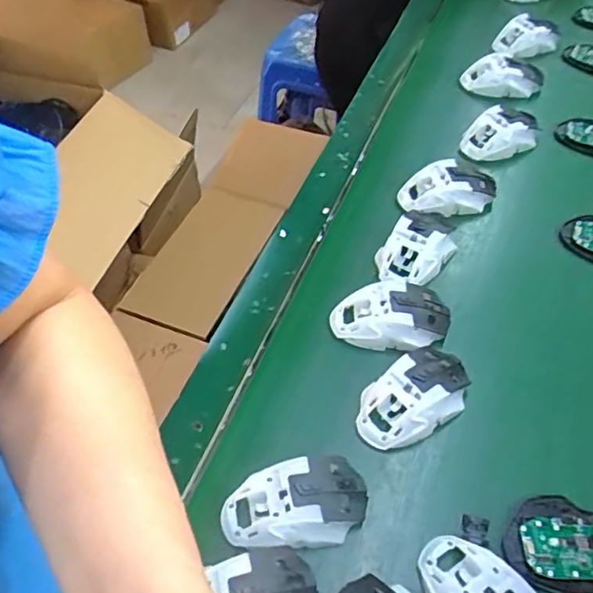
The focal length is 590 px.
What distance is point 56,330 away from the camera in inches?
10.60

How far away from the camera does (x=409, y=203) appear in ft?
2.262

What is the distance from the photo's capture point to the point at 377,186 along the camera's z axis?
719 millimetres

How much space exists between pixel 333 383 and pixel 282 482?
12.3 centimetres

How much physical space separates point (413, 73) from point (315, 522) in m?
0.680

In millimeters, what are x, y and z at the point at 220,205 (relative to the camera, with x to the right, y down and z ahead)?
(-157, -188, 1221)

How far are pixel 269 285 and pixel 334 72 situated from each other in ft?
3.101

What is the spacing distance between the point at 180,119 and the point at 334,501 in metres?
1.642

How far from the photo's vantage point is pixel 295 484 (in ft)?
1.521

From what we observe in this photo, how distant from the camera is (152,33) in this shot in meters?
2.071

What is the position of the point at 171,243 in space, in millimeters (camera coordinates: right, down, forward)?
(-278, -118, 1316)

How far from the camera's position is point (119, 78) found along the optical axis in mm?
1758

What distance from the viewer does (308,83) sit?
138.2cm

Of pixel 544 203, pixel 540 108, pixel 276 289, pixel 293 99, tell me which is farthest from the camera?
pixel 293 99

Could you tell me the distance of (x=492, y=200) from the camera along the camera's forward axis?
0.692 meters

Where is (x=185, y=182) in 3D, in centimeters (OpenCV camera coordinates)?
(-27.5, -28.3, 145.8)

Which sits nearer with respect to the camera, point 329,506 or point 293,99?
point 329,506

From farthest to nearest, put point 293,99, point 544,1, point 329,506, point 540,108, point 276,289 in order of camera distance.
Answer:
point 293,99
point 544,1
point 540,108
point 276,289
point 329,506

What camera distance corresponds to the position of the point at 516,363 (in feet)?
2.092

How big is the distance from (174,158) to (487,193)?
0.553 metres

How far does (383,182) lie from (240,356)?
29.3cm

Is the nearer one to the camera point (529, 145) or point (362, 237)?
point (362, 237)
